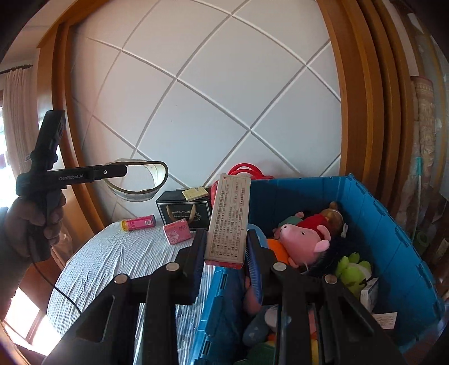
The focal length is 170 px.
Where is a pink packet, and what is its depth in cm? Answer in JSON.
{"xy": [176, 232], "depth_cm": 77.2}
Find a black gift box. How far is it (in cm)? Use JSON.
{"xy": [183, 212], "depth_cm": 81.6}
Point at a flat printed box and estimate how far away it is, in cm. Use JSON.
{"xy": [228, 219], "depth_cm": 12.2}
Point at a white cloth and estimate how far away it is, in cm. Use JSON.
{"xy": [118, 252], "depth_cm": 74.5}
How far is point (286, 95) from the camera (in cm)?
65.0
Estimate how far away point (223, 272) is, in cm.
25.4
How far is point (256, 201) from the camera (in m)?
0.610
